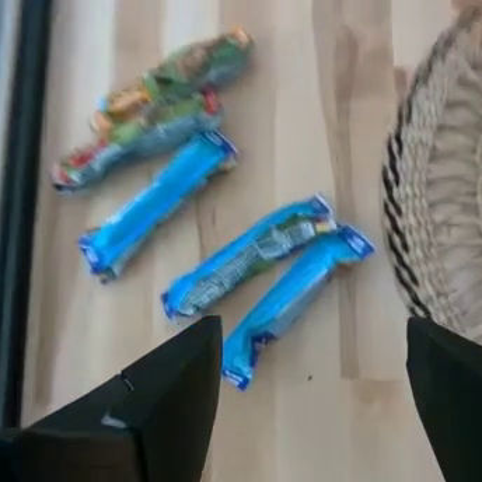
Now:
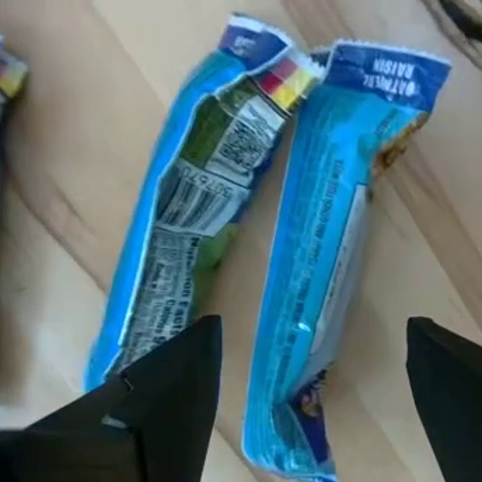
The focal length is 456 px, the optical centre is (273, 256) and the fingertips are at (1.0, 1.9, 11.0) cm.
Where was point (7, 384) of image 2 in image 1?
[131, 271]
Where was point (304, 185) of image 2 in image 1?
[308, 260]
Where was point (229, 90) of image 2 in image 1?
[304, 216]
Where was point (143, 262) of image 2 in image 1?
[239, 252]
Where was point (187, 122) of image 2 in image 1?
[284, 217]
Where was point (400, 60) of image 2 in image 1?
[361, 240]
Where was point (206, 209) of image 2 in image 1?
[270, 246]
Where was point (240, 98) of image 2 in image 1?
[305, 220]
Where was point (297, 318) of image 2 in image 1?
[277, 301]
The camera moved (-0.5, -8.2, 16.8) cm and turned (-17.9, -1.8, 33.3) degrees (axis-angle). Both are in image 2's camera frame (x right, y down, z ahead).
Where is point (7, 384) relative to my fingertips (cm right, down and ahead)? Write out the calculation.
Same point in image 1: (131, 271)
Lens distortion: small
Corrected for the turn = (131, 271) rotated by (17.9, 1.8, -33.3) degrees = (135, 207)
Parallax in y = 207 - 384 = -177 px
Pixels from centre = 207 - 256 = -49 px
Depth = (focal length * move down - pixels from centre * move ahead) / parallax = (456 * (-8.2) - (-49) * 16.8) / (-177) = (-3739.2 - (-823.2)) / (-177) = -2916 / (-177) = 16.5 cm
Right of the camera = (x - centre x) * depth / focal length = (7 - 273) * 16.5 / 456 = -9.6 cm
Down from the camera = (y - centre y) * depth / focal length = (384 - 256) * 16.5 / 456 = 4.6 cm
Offset = (right, down, depth) - fingertips = (-9.6, 4.6, 16.5) - (1.0, 1.9, 11.0) = (-10.6, 2.7, 5.5) cm
Between the fingers? no
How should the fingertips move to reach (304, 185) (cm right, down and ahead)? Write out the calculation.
Same point in image 1: (308, 260)
Lens distortion: small
Corrected for the turn = (308, 260) rotated by (17.9, 1.8, -33.3) degrees = (278, 95)
Parallax in y = 95 - 185 = -90 px
Pixels from centre = 95 - 256 = -161 px
Depth = (focal length * move down - pixels from centre * move ahead) / parallax = (456 * (-8.2) - (-161) * 16.8) / (-90) = (-3739.2 - (-2704.8)) / (-90) = -1034.4 / (-90) = 11.5 cm
Right of the camera = (x - centre x) * depth / focal length = (304 - 273) * 11.5 / 456 = 0.8 cm
Down from the camera = (y - centre y) * depth / focal length = (185 - 256) * 11.5 / 456 = -1.8 cm
Offset = (right, down, depth) - fingertips = (0.8, -1.8, 11.5) - (1.0, 1.9, 11.0) = (-0.2, -3.7, 0.5) cm
Between the fingers? no
